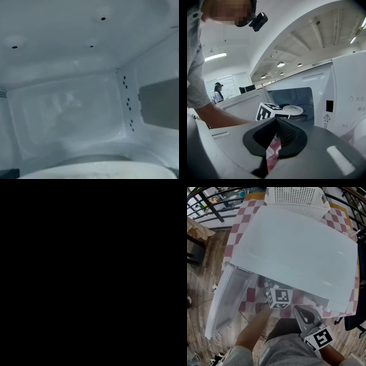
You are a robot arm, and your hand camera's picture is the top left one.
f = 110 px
* **range to the point at column 20, row 135:** 23.2 cm
* **distance from camera to the point at column 61, row 97:** 27.6 cm
* **nearest pick (the point at column 5, row 131, the point at column 106, row 8):** the point at column 106, row 8
* **straight-line distance the point at column 61, row 97 to the point at column 8, row 144:** 16.6 cm
* **measured depth of the point at column 8, row 144:** 19.8 cm
* **sensor-to-point at column 12, row 165 distance:** 17.9 cm
* **the point at column 68, row 92 observed depth:** 28.2 cm
